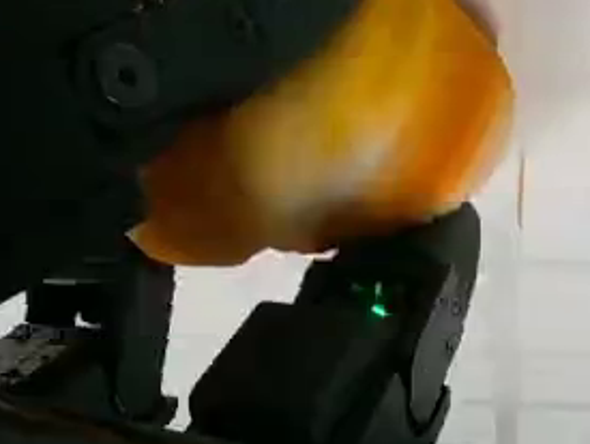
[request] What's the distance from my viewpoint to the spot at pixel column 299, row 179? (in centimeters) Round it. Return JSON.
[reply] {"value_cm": 11}
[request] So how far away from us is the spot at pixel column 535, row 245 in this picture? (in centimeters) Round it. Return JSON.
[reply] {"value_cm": 23}
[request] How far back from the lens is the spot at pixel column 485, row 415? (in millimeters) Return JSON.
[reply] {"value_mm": 420}
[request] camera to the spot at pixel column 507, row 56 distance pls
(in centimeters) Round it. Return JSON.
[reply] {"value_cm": 15}
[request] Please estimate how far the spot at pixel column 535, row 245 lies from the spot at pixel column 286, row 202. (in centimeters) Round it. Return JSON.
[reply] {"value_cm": 13}
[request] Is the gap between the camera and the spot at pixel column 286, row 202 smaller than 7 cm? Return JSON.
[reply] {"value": false}
